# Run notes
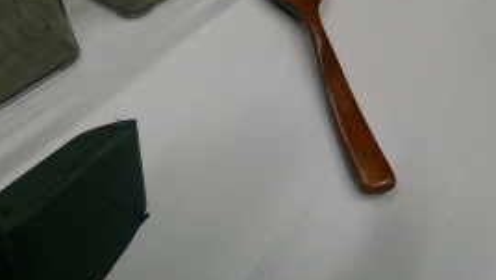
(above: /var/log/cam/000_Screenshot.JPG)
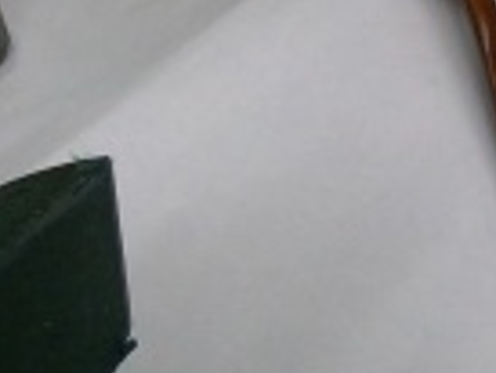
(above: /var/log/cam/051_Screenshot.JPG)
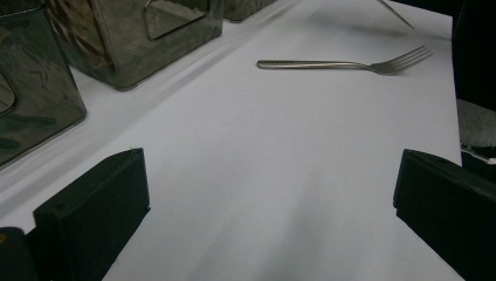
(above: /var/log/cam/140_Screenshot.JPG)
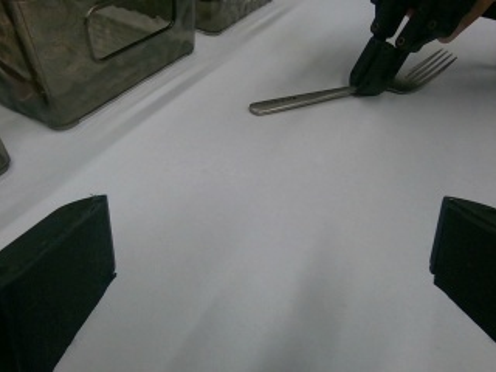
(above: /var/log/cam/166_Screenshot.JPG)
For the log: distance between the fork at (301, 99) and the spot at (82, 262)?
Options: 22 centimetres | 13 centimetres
22 centimetres
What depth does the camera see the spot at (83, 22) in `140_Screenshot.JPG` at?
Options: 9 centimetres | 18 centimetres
18 centimetres
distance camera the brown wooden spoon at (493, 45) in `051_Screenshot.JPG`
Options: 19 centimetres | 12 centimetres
19 centimetres
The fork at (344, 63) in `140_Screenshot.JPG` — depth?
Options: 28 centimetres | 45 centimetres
28 centimetres
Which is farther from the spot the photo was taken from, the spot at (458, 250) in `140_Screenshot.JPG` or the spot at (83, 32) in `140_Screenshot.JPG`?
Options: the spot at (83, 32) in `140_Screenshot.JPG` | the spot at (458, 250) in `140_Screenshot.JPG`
the spot at (83, 32) in `140_Screenshot.JPG`
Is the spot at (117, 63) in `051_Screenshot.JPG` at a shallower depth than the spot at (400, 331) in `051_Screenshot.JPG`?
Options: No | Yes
No
